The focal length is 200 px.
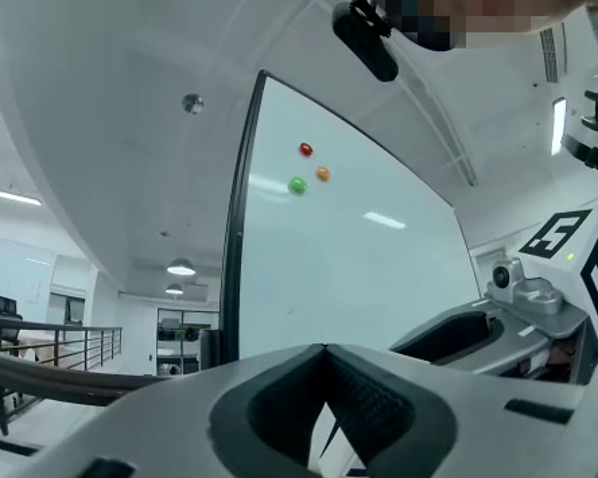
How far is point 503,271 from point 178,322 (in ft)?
20.56

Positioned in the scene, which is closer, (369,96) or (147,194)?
(369,96)

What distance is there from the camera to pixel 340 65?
1.77 metres

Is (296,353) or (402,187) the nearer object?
(296,353)

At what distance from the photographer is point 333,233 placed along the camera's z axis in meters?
0.34

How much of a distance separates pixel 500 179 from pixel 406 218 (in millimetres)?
4433

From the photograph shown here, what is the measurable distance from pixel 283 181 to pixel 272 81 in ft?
1.03

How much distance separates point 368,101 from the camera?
213.8 cm

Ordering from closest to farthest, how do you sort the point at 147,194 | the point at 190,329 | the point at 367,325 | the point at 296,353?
the point at 296,353 < the point at 367,325 < the point at 147,194 < the point at 190,329

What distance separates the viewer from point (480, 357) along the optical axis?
7.8 cm

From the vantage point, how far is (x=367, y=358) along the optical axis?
0.08 metres

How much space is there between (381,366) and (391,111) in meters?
2.97

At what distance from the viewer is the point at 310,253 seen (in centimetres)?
30.1

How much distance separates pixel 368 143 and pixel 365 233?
0.36m

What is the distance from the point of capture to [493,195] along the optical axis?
2939mm

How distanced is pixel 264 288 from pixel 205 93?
8.477 ft

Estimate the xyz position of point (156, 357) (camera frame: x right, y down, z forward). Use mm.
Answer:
(-3742, 2973, 4282)

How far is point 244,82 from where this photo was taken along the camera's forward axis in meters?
1.89

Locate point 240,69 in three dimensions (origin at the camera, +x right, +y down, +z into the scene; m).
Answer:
(-0.640, -1.744, 1.752)

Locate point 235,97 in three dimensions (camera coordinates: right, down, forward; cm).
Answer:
(-74.4, -158.4, 202.2)

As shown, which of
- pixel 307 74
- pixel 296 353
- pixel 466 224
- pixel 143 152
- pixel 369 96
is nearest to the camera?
pixel 296 353

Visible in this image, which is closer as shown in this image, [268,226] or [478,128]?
[268,226]

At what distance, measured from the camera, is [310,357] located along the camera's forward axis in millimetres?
91
